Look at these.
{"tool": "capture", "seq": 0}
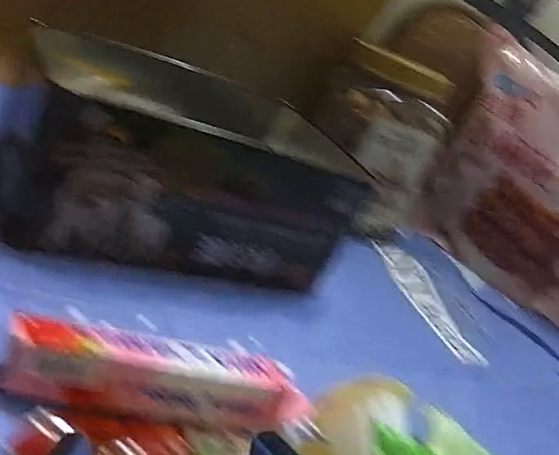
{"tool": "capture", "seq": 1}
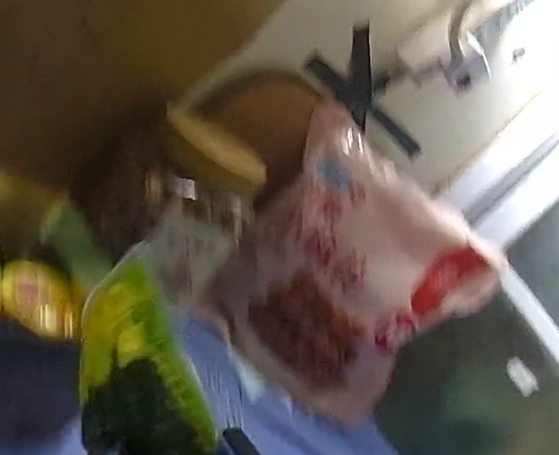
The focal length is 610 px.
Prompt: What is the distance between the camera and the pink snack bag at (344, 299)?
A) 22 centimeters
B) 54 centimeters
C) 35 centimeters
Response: B) 54 centimeters

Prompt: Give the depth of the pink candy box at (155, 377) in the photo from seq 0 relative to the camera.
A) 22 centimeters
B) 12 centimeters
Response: A) 22 centimeters

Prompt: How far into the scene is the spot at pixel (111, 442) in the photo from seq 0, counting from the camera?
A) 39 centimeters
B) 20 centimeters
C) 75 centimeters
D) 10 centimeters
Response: B) 20 centimeters

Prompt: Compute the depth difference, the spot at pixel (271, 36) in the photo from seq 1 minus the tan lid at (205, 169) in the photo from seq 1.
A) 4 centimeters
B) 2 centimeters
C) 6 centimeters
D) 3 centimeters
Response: C) 6 centimeters

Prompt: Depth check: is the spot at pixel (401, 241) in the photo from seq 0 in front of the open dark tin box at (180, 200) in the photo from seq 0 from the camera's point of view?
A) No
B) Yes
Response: A) No

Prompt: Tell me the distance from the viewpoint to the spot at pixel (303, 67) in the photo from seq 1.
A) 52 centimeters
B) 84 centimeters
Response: A) 52 centimeters

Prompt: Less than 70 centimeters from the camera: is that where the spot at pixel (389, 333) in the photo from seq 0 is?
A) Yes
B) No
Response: A) Yes

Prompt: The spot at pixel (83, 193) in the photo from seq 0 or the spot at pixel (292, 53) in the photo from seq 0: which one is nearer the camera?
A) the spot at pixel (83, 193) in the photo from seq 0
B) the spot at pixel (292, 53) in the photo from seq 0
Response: A) the spot at pixel (83, 193) in the photo from seq 0

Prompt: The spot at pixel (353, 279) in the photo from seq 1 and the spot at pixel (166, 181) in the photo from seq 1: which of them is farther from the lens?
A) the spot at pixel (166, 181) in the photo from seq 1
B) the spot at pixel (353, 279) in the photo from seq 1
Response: B) the spot at pixel (353, 279) in the photo from seq 1

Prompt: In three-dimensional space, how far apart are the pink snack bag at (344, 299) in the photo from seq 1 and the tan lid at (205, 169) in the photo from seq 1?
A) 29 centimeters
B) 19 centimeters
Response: B) 19 centimeters

